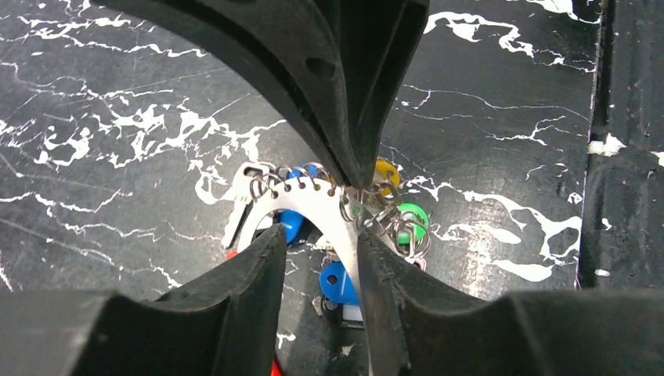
[request] Is pixel (x=621, y=254) located more distant from the camera compared to pixel (x=415, y=74)?
[reply] no
[request] Could you work out the distance between pixel (x=433, y=239) and pixel (x=415, y=74)? (in centimetres)
[reply] 10.8 centimeters
[request] Quick one: depth of pixel (x=72, y=244)? (in centimetres)
[reply] 21.1 centimeters
[request] What's the as-the-crow-flies distance from pixel (x=227, y=303) to pixel (x=481, y=190)? (in centimetres)
[reply] 16.0 centimeters
